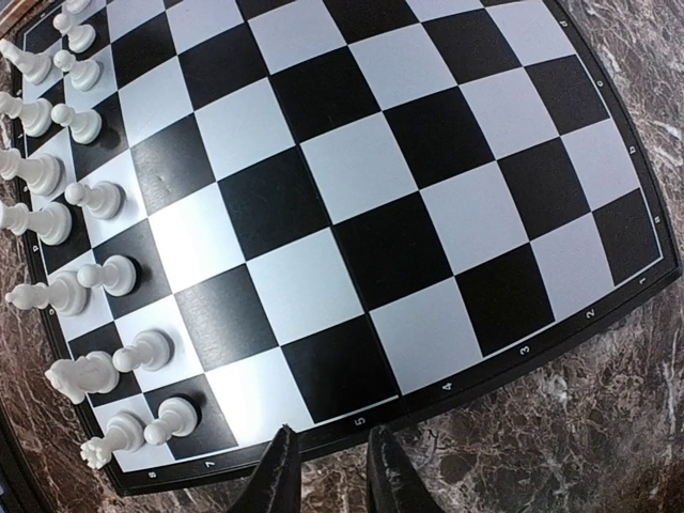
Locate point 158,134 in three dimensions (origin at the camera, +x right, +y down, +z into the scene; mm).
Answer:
(-69, -49, 129)

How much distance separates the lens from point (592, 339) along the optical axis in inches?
5.14

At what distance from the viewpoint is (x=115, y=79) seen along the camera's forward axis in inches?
5.20

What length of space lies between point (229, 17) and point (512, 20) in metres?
0.120

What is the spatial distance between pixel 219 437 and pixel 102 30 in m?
0.197

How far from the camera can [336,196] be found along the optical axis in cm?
12.3

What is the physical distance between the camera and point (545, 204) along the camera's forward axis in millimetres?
118

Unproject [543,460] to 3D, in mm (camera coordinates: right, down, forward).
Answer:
(97, 93, 130)

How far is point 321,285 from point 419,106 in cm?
7.3

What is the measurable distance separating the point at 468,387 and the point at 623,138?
4.81 inches

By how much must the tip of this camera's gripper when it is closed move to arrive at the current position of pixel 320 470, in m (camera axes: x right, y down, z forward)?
(-0.005, 0.039, 0.044)

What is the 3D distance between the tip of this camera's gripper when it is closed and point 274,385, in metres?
0.037

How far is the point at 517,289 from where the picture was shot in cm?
11.8

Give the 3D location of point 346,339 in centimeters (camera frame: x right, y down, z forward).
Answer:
(0.5, 2.8, 12.2)

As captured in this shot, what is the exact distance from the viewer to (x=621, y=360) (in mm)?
129

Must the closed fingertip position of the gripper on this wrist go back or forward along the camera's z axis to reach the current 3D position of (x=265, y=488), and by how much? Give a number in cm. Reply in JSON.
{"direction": "back", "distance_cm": 3.0}

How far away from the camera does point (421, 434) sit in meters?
0.135

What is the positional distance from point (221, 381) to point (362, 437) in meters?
0.055

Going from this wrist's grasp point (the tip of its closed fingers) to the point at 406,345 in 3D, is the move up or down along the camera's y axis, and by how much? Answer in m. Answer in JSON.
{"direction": "up", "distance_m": 0.022}

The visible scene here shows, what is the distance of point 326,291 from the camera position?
0.403 ft

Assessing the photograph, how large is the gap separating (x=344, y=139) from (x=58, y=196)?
0.425 ft

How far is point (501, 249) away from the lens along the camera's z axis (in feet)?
0.390
